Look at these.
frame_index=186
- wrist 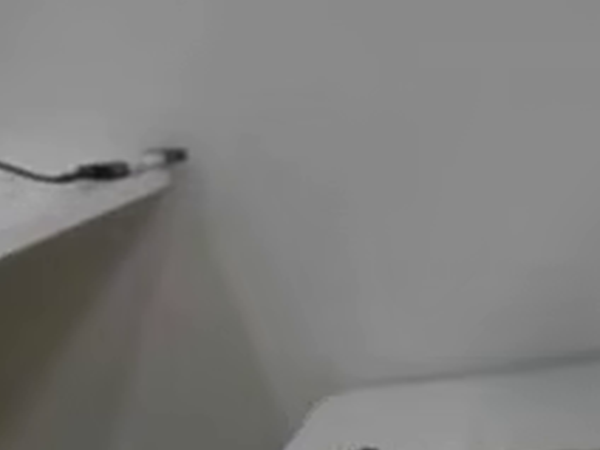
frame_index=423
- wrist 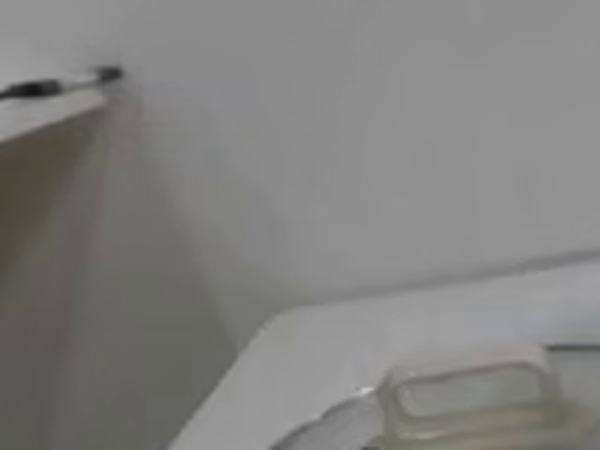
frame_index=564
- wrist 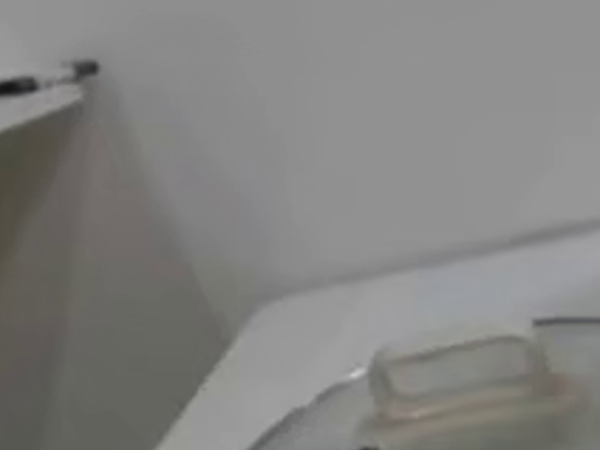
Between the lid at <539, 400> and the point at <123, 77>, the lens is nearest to the lid at <539, 400>.
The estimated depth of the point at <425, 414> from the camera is 0.45m.
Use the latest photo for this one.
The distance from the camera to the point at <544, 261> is 0.69m.
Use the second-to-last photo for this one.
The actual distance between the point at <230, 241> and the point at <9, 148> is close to 0.20m.
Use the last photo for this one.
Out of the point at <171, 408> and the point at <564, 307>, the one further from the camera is the point at <171, 408>.
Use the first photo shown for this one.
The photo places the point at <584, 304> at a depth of 0.72m.
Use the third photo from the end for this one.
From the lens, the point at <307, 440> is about 0.72m away.
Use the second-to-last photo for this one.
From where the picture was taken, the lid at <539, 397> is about 0.44m away.
